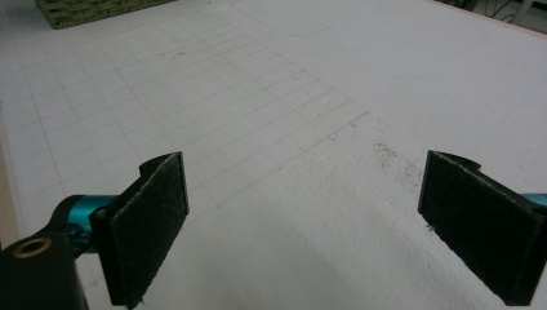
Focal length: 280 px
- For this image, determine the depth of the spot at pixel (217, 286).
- 140 mm
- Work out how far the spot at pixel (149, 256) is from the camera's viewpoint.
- 74 mm
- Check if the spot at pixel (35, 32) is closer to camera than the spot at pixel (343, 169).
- no
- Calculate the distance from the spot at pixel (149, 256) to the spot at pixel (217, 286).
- 77 mm
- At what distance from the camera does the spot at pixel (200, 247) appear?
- 154 mm
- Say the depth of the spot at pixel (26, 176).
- 187 mm
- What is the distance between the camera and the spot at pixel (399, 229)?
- 160 mm
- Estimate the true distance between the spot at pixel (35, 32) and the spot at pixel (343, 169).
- 393 mm
